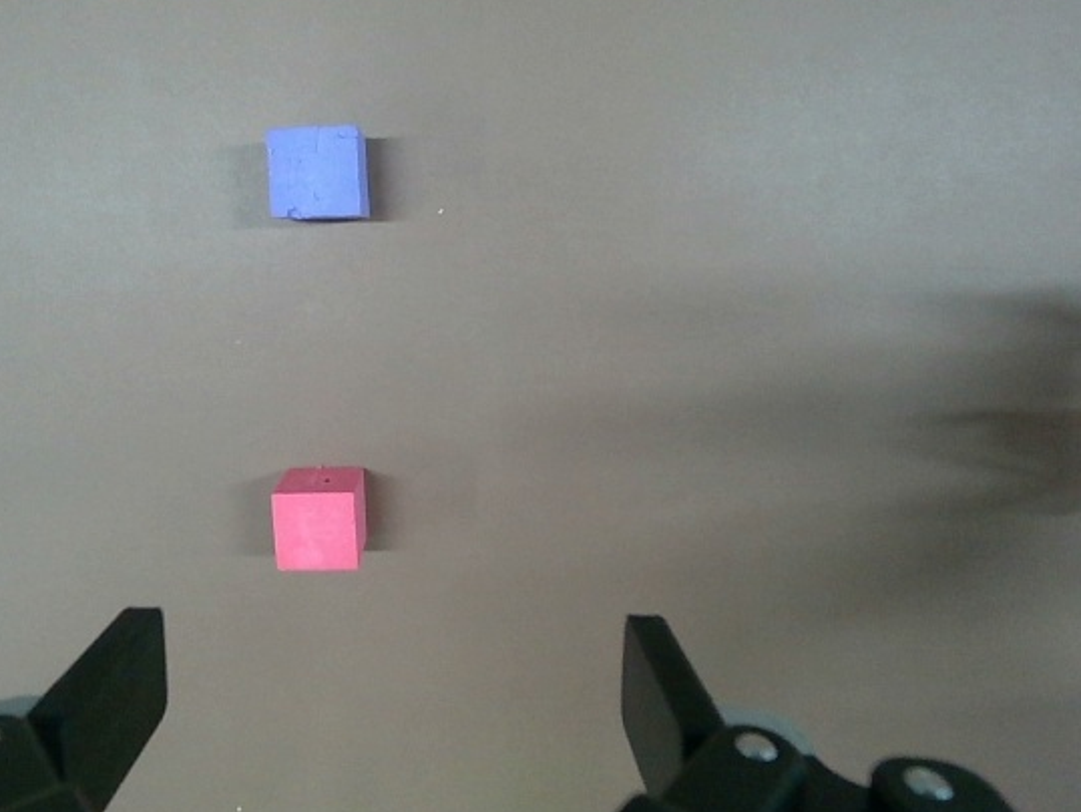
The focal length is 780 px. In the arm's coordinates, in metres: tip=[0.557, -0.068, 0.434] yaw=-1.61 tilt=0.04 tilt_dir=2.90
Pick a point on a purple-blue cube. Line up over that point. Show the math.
Purple-blue cube: at (314, 159)
Spot straight below the gripper: (435, 374)
Gap right in the image ≈ -0.077 m
Gap up in the image ≈ 0.155 m
Image right, in the arm's axes = (cos(yaw), sin(yaw)) = (cos(-1.61), sin(-1.61)) = (-0.039, -0.999)
Image up, in the arm's axes = (-sin(yaw), cos(yaw)) = (0.999, -0.039)
Move = gap right × image right + gap up × image up = -0.077 × (-0.039, -0.999) + 0.155 × (0.999, -0.039) = (0.158, 0.071) m
Goal = tip + move = (0.557, -0.068) + (0.158, 0.071) = (0.715, 0.003) m
Length of the move = √(0.158² + 0.071²) = 0.173 m
Lined up already (within 0.02 m)? 0.173 ≥ 0.02, so no
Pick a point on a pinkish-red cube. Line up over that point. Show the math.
Pinkish-red cube: at (320, 501)
Spot straight below the gripper: (435, 374)
Gap right in the image ≈ -0.084 m
Gap up in the image ≈ -0.082 m
Image right, in the arm's axes = (cos(yaw), sin(yaw)) = (cos(-1.61), sin(-1.61)) = (-0.039, -0.999)
Image up, in the arm's axes = (-sin(yaw), cos(yaw)) = (0.999, -0.039)
Move = gap right × image right + gap up × image up = -0.084 × (-0.039, -0.999) + (-0.082) × (0.999, -0.039) = (-0.079, 0.087) m
Goal = tip + move = (0.557, -0.068) + (-0.079, 0.087) = (0.478, 0.019) m
Length of the move = √((-0.079)² + 0.087²) = 0.118 m
Lined up already (within 0.02 m)? 0.118 ≥ 0.02, so no
